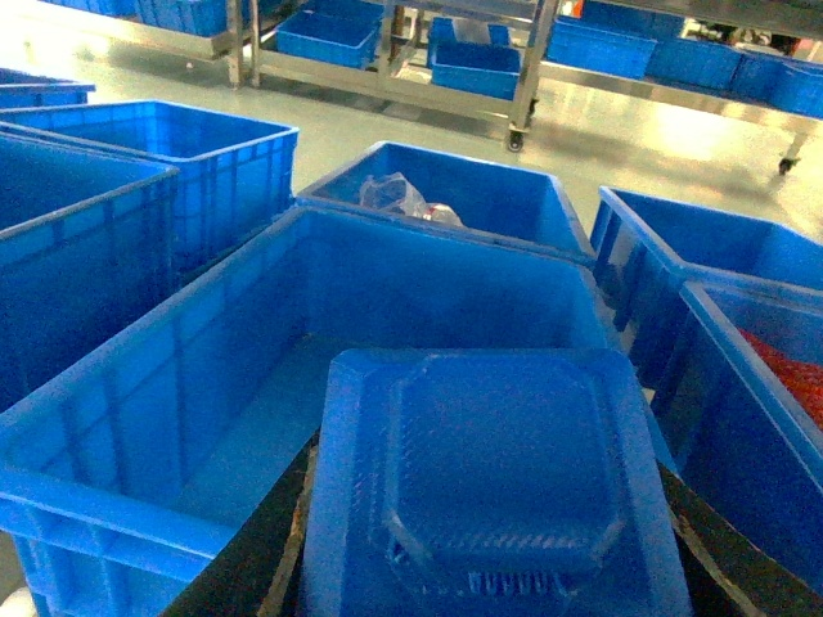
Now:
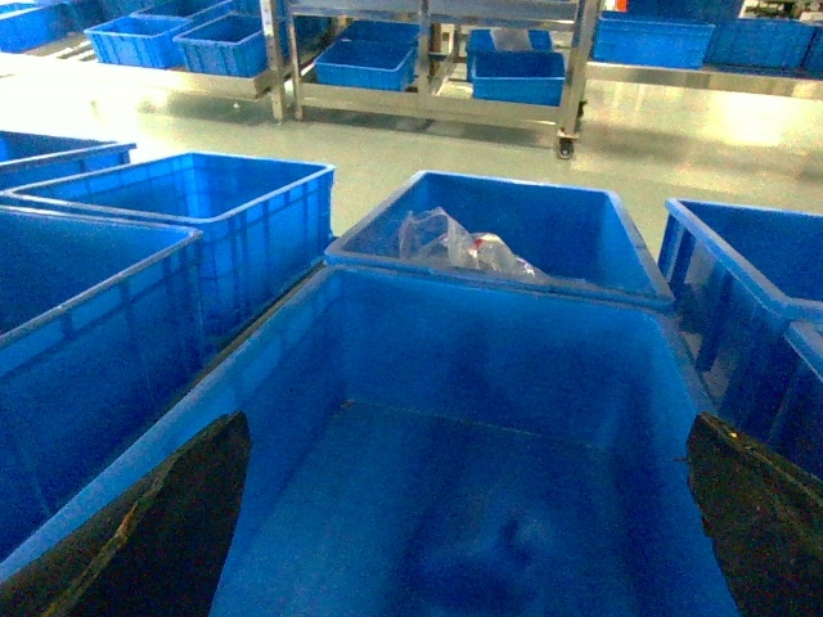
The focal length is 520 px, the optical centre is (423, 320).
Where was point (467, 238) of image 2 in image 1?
[422, 204]
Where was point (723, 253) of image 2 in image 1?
[640, 229]
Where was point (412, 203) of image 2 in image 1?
[372, 169]
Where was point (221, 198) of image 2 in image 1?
[182, 149]
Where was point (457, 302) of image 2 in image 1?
[413, 247]
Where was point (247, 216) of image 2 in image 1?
[218, 162]
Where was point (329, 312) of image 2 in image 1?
[299, 247]
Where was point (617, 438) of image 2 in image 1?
hidden
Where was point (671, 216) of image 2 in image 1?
[603, 201]
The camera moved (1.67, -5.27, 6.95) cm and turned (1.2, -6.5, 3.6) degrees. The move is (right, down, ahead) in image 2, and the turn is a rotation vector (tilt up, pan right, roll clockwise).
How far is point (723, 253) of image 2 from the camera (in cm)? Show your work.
In image 1: (640, 229)
Lens distortion: small
With the camera's turn undone = (640, 229) rotated by (-1.2, 6.5, -3.6) degrees = (706, 219)
Disparity in y = 219 - 253 = -34 px
Pixels from centre = 219 - 320 = -101 px
Depth = (focal length * move down - pixels from centre * move ahead) / disparity = (520 * (-5.27) - (-101) * 6.95) / (-34) = (-2740.4 - (-701.95)) / (-34) = -2038.45 / (-34) = 60.0 cm
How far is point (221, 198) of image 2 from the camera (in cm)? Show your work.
In image 1: (182, 149)
Lens distortion: small
With the camera's turn undone = (182, 149) rotated by (-1.2, 6.5, -3.6) degrees = (242, 181)
Disparity in x = 242 - 221 = 21 px
Pixels from centre = 242 - 423 = -181 px
Depth = (focal length * move right - pixels from centre * move ahead) / disparity = (520 * 1.67 - (-181) * 6.95) / 21 = (868.4 - (-1257.95)) / 21 = 2126.35 / 21 = 101.3 cm
